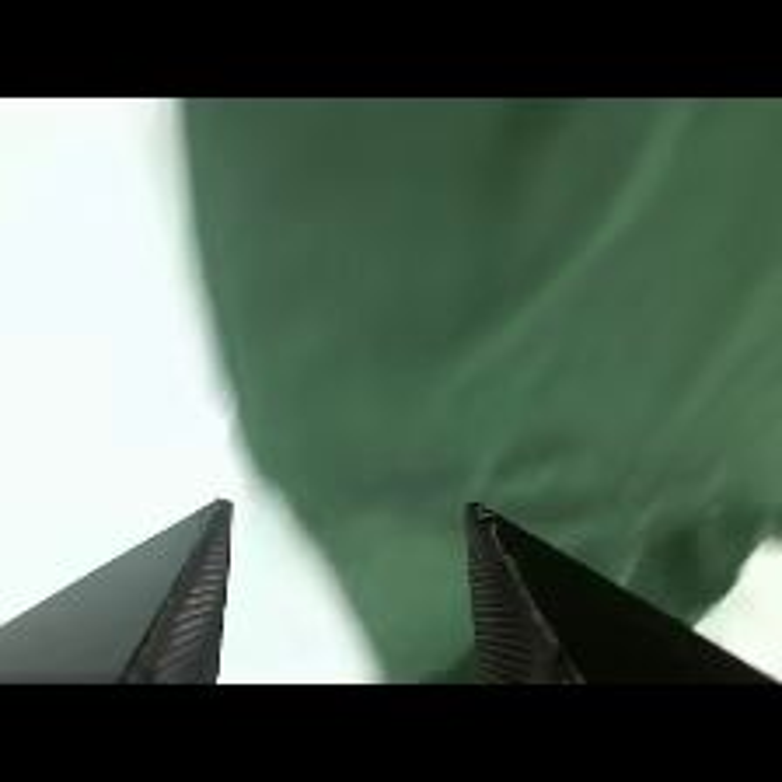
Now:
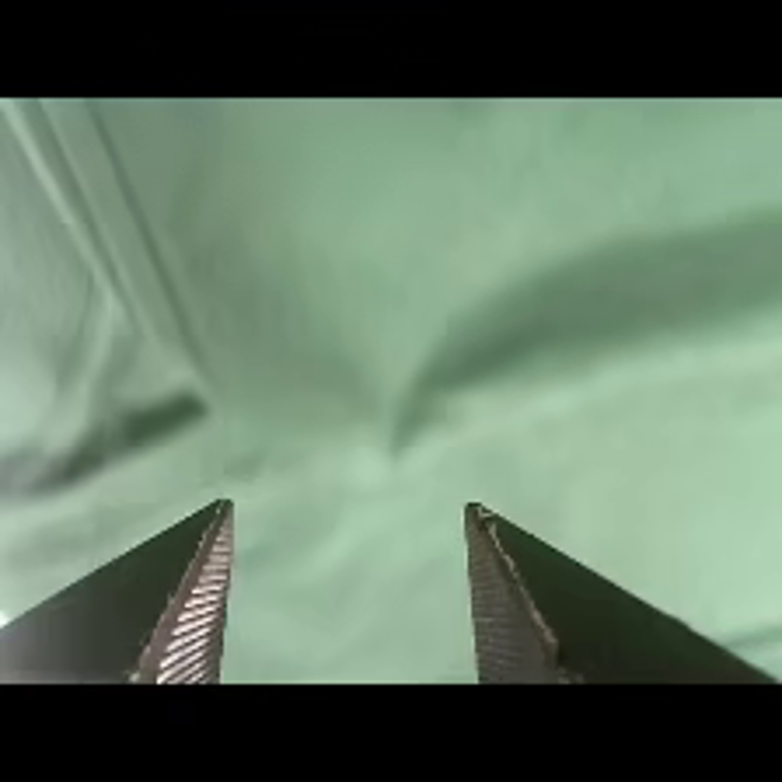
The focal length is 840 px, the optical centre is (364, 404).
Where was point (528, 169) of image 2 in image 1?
out of view
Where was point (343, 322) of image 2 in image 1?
out of view
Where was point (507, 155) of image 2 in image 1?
out of view
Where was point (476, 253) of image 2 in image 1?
out of view
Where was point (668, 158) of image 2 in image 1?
out of view
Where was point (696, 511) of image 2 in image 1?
out of view
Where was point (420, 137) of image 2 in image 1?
out of view
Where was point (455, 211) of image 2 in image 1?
out of view
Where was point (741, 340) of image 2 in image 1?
out of view
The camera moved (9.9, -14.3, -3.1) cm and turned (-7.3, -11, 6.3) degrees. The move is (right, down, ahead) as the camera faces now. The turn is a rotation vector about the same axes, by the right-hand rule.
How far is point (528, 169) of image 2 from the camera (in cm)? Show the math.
Match in image 1: out of view, so can't triangulate
Depth: about 18.5 cm
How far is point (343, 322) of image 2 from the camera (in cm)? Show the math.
Match in image 1: out of view, so can't triangulate
Depth: about 19.9 cm
